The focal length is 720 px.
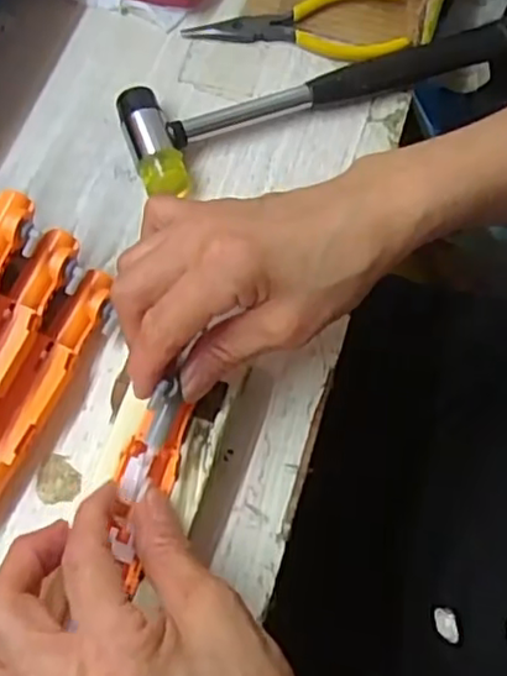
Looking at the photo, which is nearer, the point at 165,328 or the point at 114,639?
the point at 114,639

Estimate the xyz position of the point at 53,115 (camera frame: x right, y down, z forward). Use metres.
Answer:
(-0.111, -0.123, 0.377)

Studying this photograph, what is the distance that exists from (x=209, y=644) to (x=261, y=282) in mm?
115

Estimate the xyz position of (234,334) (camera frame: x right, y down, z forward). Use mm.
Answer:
(-8, -3, 281)

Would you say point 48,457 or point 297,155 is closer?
point 48,457

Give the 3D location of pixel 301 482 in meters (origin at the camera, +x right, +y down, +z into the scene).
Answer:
(0.019, 0.060, 0.332)

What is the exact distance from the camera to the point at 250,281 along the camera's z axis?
257mm

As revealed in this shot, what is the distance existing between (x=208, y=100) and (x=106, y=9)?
9.2cm

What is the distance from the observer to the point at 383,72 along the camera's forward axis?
0.385 meters

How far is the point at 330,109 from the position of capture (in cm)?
38.4

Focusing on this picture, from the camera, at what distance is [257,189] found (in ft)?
1.235

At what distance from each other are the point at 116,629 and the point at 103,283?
0.152 metres

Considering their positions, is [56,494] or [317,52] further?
[317,52]

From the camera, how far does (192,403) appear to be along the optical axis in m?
0.299

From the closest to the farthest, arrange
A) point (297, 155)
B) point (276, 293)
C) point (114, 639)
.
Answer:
point (114, 639)
point (276, 293)
point (297, 155)

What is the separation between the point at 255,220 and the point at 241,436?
113 mm

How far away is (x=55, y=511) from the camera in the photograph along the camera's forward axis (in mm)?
323

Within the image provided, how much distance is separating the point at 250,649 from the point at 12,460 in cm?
12.3

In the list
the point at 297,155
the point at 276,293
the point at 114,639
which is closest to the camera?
the point at 114,639

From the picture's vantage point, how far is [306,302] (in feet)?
0.879

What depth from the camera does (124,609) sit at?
9.55 inches

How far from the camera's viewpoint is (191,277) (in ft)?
0.855

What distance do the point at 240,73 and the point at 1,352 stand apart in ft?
0.684
